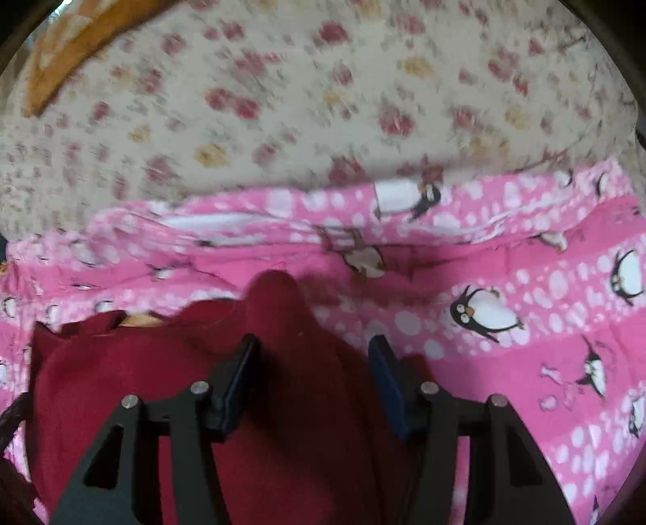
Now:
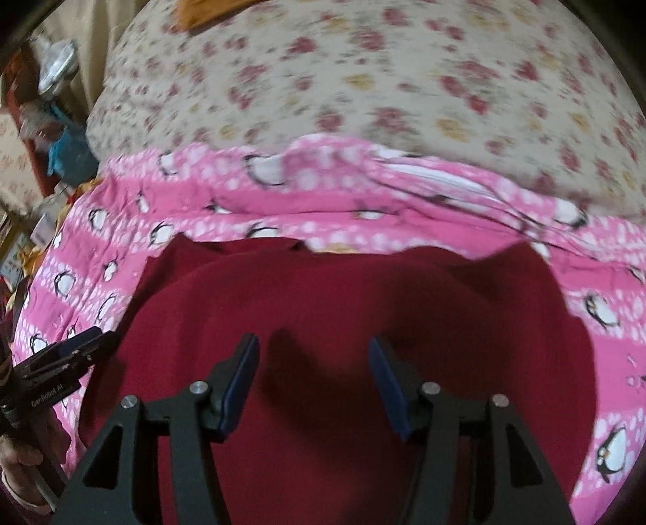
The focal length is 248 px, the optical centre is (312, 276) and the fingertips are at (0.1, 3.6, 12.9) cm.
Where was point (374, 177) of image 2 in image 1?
[151, 237]
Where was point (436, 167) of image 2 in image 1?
[190, 213]
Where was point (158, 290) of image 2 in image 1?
[42, 368]
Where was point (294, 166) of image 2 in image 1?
[98, 246]
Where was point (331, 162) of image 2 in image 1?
[115, 236]
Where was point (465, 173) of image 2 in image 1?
[219, 207]
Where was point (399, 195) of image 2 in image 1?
[177, 248]
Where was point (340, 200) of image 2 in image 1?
[138, 266]
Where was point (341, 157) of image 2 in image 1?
[120, 229]
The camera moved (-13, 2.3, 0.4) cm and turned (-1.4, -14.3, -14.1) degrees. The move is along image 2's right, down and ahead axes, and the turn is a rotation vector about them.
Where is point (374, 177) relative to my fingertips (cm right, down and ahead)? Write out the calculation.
Match in image 1: (151, 237)
Lens distortion: too large to triangulate
Estimated depth ≈ 19.9 cm
Right of the camera ≈ 5.4 cm
Down from the camera ≈ -8.6 cm
Offset = (right, down, depth) - fingertips = (5.4, -8.6, 19.9) - (0.1, 3.6, 12.9) = (5.3, -12.2, 7.0) cm
Between the fingers? no
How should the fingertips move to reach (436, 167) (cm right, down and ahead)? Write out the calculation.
Match in image 1: (190, 213)
Lens distortion: too large to triangulate
Estimated depth ≈ 16.6 cm
Right of the camera ≈ 9.9 cm
Down from the camera ≈ -8.6 cm
Offset = (right, down, depth) - fingertips = (9.9, -8.6, 16.6) - (0.1, 3.6, 12.9) = (9.8, -12.2, 3.7) cm
Between the fingers? no
